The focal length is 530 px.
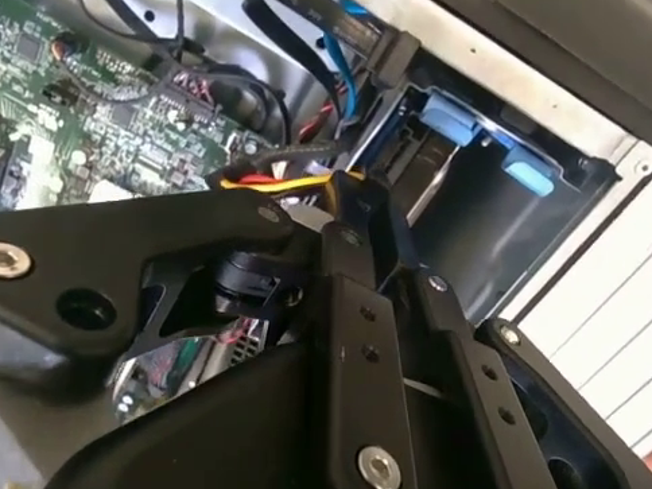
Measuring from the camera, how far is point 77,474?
56 millimetres

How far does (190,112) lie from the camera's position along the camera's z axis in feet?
0.99

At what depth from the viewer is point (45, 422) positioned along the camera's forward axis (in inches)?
2.58

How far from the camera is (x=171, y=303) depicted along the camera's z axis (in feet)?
0.32

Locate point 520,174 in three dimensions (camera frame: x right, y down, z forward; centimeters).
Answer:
(6.0, -2.2, 16.2)

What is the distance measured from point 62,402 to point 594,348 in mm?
401

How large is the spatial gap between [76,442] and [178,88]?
10.23 inches

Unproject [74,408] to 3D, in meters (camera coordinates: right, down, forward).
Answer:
(-0.032, 0.021, 0.068)

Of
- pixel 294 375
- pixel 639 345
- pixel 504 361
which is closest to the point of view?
pixel 294 375

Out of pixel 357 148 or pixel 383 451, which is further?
pixel 357 148

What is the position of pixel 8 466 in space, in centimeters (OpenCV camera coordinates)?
(-3.7, 2.6, 6.3)

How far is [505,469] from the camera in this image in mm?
70

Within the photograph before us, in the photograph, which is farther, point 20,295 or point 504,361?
point 504,361

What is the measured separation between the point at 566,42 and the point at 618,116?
2.7 centimetres

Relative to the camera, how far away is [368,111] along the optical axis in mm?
192

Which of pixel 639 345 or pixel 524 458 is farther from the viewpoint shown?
pixel 639 345

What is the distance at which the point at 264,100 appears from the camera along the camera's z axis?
11.82 inches

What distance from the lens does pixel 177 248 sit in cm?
8.9

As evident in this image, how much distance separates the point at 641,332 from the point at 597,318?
0.04m

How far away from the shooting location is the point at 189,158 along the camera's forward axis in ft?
1.04

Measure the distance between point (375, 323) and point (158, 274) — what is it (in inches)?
1.45

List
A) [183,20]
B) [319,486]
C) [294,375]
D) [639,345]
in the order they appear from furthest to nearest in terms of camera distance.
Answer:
[639,345]
[183,20]
[294,375]
[319,486]

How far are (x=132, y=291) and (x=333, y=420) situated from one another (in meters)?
0.03
